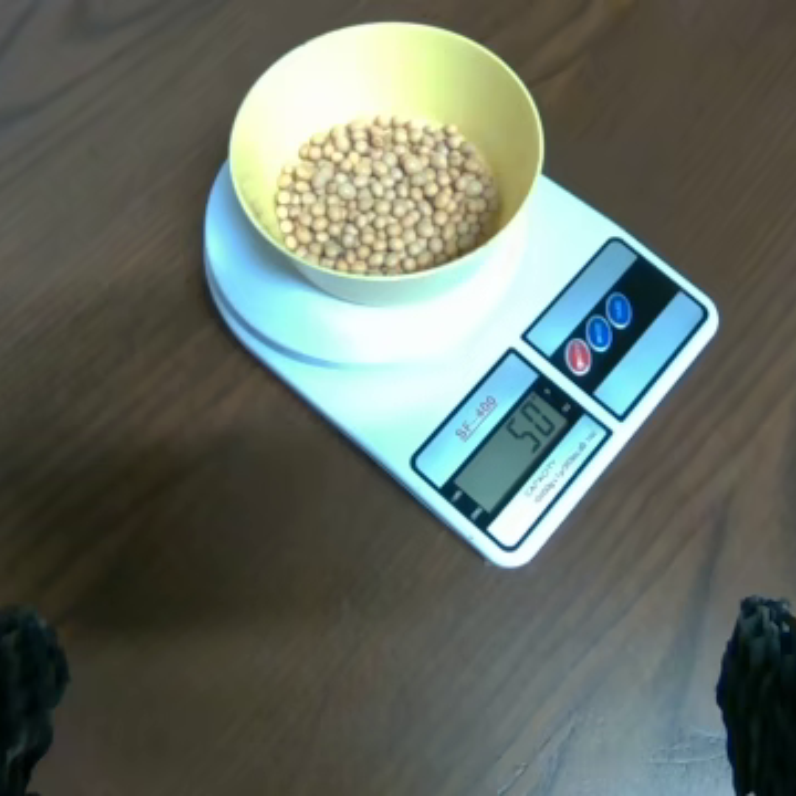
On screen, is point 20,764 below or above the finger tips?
below

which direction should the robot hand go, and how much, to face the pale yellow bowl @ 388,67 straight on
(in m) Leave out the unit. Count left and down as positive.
[+0.004, -0.064]

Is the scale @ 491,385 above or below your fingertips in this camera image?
above

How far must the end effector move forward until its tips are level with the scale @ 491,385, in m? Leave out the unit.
0.201

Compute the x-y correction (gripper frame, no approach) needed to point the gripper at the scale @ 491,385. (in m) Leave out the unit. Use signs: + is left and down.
[-0.040, +0.055]

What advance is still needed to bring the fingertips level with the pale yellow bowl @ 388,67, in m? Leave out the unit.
0.262

